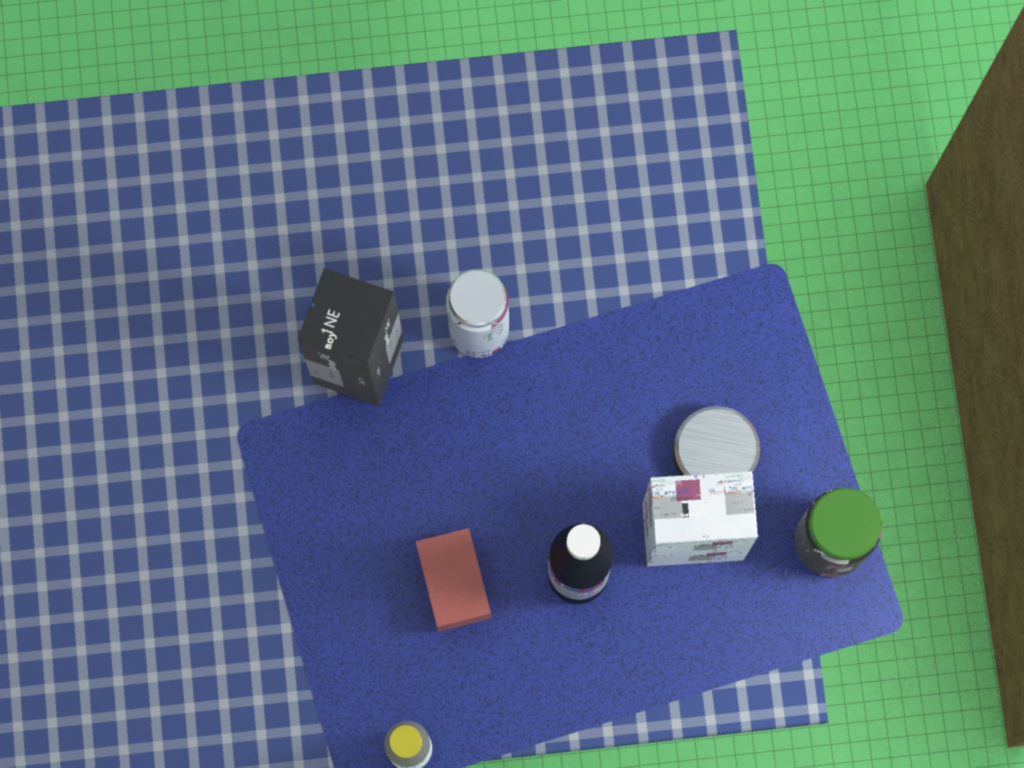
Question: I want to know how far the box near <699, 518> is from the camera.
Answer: 2.48 meters

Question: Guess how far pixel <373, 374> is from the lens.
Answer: 2.54 meters

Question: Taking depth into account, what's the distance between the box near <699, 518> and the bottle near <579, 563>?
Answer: 0.13 meters

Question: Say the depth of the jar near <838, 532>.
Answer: 2.52 meters

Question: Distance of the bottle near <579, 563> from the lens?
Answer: 2.45 meters

